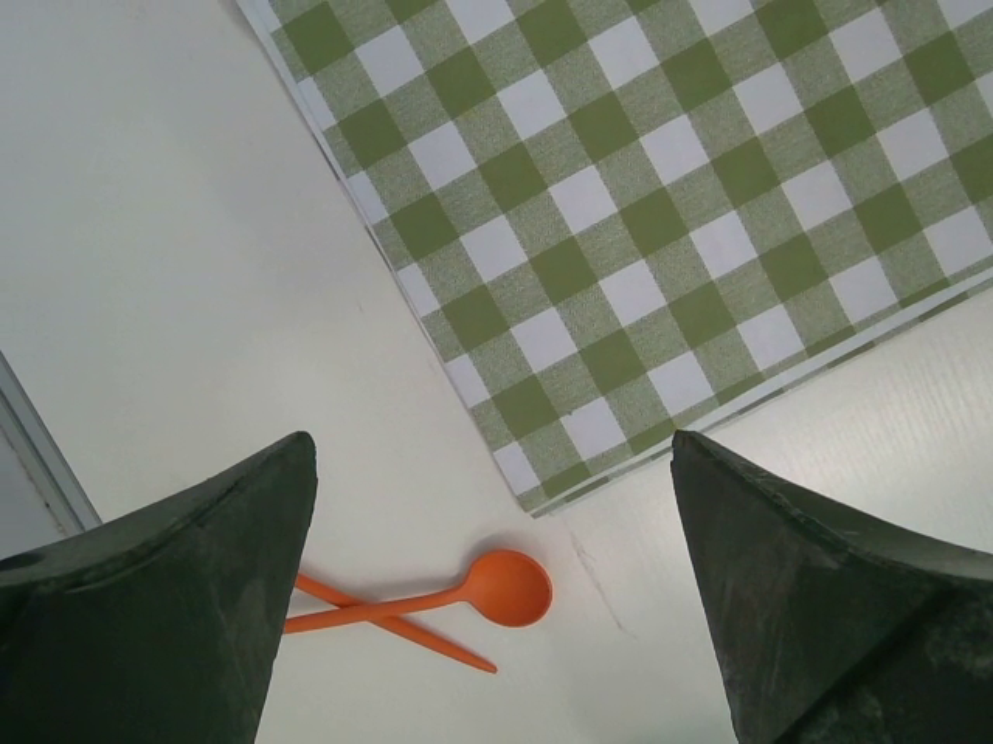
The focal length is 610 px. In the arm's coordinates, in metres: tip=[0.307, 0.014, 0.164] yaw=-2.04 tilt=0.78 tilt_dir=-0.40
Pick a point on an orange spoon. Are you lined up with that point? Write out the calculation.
Orange spoon: at (452, 595)
Where the gripper would land, going straight down: (518, 380)
Gap right in the picture ≈ -0.034 m
Gap up in the picture ≈ -0.109 m
Picture right, in the arm's axes = (cos(yaw), sin(yaw)) = (cos(-2.04), sin(-2.04)) = (-0.452, -0.892)
Picture up, in the arm's axes = (-sin(yaw), cos(yaw)) = (0.892, -0.452)
Move = gap right · picture right + gap up · picture up = -0.034 · (-0.452, -0.892) + (-0.109) · (0.892, -0.452) = (-0.082, 0.080) m
Goal = tip + move = (0.307, 0.014) + (-0.082, 0.080) = (0.225, 0.094) m
Length of the move = √((-0.082)² + 0.080²) = 0.115 m
Lined up (within 0.02 m)? 0.115 ≥ 0.02, so no
